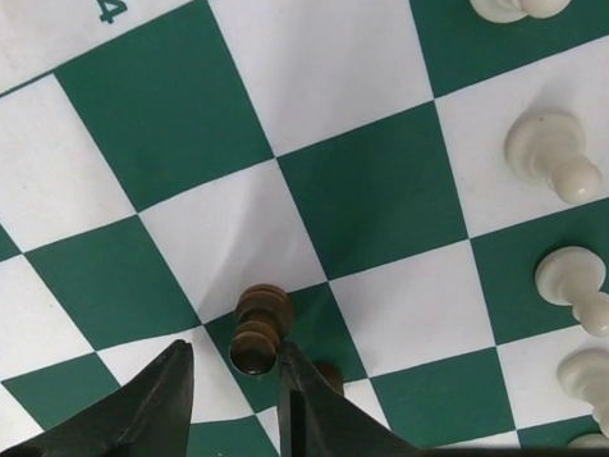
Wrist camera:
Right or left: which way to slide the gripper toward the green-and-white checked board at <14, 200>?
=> To reach the green-and-white checked board, the hand has to go left.
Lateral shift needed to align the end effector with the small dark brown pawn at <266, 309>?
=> Compared with the fingertips, the small dark brown pawn at <266, 309> sits off to the side by 0.3 inches to the right.
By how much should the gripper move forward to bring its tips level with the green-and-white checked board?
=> Counting only the direction the gripper points, the green-and-white checked board is ahead of the jaw tips by 1.0 inches.
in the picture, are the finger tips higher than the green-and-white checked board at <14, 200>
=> No.
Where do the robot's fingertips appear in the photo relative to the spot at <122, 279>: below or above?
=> The robot's fingertips appear below the spot at <122, 279> in the photo.
